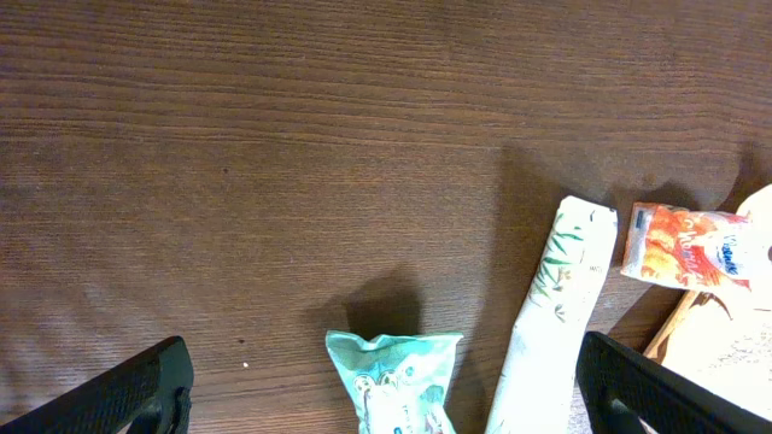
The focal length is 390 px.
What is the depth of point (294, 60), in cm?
22.3
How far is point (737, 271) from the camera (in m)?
0.253
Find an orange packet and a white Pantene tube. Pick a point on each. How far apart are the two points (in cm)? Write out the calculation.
Orange packet: pixel (695, 251), depth ≈ 25.5 cm
White Pantene tube: pixel (534, 391), depth ≈ 25.1 cm
Difference across the image ≈ 14.0 cm
Depth difference = 25.5 − 25.1 = 0.4 cm
Total distance = √(difference across the image² + depth difference²) = √(14.0² + 0.4²) = 14.0 cm
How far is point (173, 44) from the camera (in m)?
0.212
